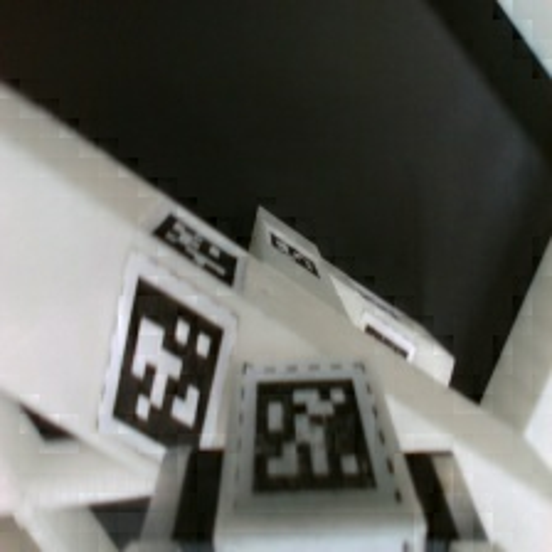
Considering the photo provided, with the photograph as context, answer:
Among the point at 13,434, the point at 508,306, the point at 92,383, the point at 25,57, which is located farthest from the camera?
the point at 508,306

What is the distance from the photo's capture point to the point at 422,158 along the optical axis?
0.612 feet

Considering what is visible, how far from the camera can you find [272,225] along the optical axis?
17.4cm

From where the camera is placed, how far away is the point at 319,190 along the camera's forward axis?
18.5 centimetres

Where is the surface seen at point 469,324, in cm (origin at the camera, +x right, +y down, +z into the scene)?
(9.6, 1.5, 19.9)

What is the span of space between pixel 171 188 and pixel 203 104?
0.026 m

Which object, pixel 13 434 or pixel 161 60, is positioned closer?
pixel 13 434

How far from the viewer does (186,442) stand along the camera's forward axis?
0.107 m

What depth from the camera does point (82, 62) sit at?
6.75 inches

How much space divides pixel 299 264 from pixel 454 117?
0.322 feet

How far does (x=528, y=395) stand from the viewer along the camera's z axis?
0.186 m

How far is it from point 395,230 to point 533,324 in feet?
0.240

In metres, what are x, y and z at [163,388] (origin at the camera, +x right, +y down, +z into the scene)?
(-0.031, 0.018, 0.105)

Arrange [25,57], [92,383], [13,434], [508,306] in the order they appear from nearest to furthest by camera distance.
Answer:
[92,383], [13,434], [25,57], [508,306]

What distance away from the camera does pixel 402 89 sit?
18.2 cm

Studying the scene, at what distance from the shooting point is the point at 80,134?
175mm

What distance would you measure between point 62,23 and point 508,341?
9.01 inches

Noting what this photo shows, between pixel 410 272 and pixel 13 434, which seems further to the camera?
pixel 410 272

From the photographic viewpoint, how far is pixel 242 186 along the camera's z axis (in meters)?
0.182

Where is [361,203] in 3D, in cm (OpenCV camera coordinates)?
(3.9, -1.9, 18.7)

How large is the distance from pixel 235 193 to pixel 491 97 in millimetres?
124

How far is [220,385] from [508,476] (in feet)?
0.309

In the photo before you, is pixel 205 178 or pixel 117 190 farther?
pixel 205 178
